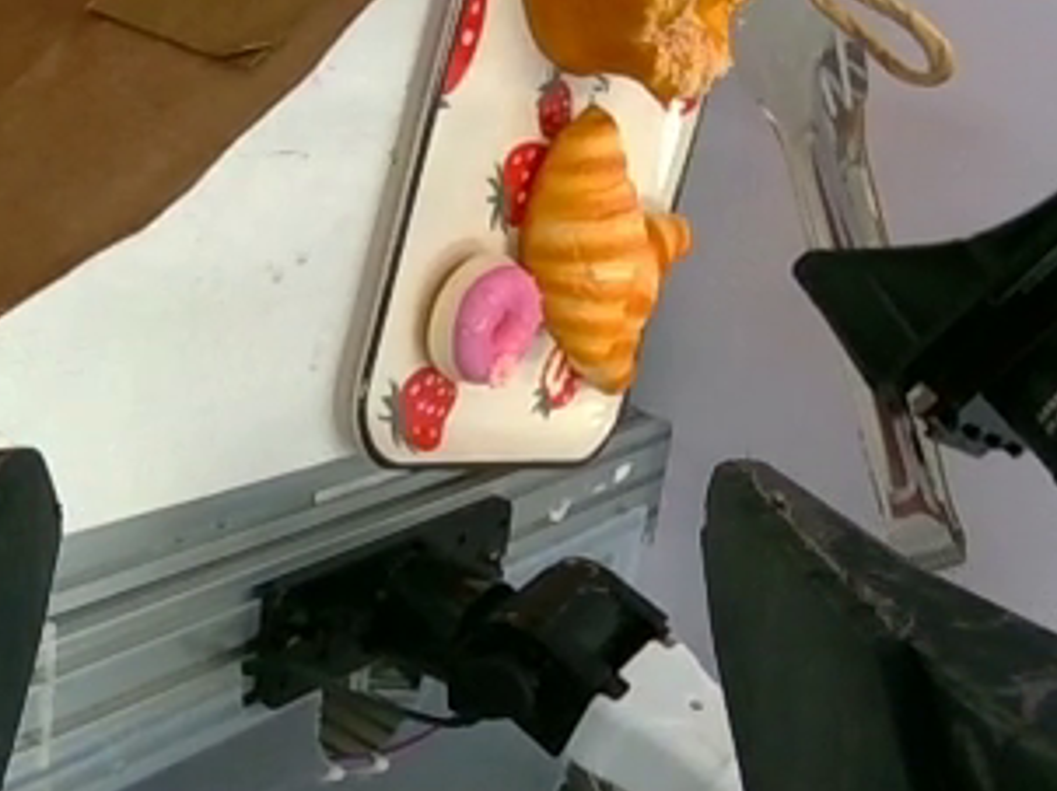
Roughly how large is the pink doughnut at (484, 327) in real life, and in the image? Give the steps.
Actual span ≈ 6.6 cm
Opposite edges: (456, 379), (513, 263)
Apparent span = √((513 - 456)² + (379 - 263)²) = 129 px
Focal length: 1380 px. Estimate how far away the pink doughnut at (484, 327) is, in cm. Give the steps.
Depth = focal length × actual span / apparent span = 1380 × 6.6 / 129 = 70.6 cm
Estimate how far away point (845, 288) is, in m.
0.538
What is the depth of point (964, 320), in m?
0.494
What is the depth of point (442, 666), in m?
0.695
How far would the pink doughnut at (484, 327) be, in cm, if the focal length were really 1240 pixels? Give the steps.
Depth = focal length × actual span / apparent span = 1240 × 6.6 / 129 = 63.4 cm
